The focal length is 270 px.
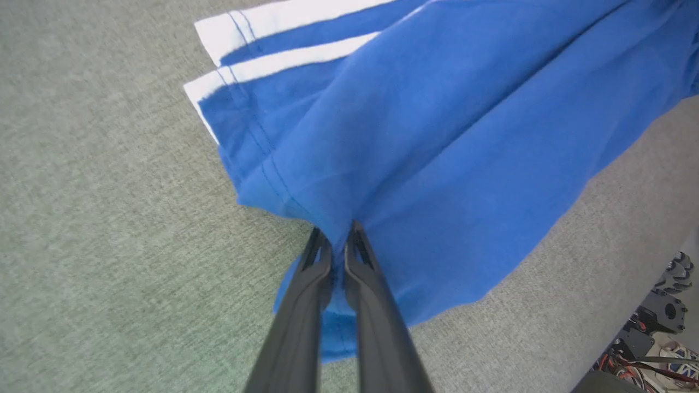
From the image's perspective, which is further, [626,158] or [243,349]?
[626,158]

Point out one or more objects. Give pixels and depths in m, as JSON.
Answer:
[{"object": "blue cloth", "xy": [436, 142], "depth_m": 0.121}]

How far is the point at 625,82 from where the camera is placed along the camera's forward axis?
141mm

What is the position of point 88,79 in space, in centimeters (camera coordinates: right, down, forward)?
(-13.2, -5.6, 13.0)

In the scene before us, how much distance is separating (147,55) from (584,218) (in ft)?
0.84

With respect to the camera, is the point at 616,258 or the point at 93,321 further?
the point at 616,258

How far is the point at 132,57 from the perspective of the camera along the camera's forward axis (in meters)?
0.13

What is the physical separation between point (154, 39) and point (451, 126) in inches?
6.16

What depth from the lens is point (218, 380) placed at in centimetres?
11.5

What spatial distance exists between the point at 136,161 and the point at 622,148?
0.849 ft

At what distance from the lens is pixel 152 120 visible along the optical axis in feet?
0.43

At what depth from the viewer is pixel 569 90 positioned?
134mm

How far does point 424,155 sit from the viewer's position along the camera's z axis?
0.393 ft

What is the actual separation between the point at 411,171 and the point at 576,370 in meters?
0.15

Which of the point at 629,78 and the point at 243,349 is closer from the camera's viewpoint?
the point at 243,349

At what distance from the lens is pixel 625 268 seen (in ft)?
0.51

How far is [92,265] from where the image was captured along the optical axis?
0.12 m

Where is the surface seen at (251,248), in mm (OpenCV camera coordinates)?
(-45, 27, 124)
